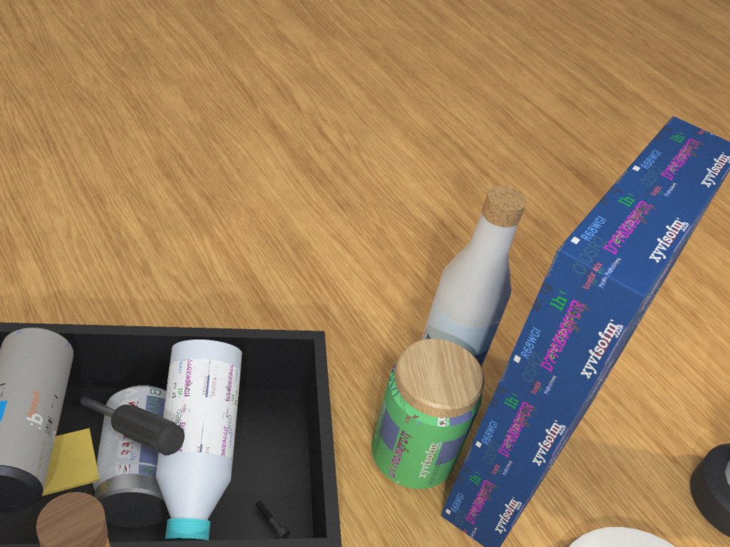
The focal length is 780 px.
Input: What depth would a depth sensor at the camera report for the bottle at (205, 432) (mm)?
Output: ~558 millimetres
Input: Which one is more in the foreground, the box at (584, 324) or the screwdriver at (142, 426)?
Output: the box
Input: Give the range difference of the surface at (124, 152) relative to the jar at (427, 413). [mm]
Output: ~338 millimetres
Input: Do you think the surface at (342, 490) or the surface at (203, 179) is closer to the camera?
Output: the surface at (342, 490)
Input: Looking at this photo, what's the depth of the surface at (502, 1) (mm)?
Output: ~1399 millimetres
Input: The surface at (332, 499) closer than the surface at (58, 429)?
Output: yes
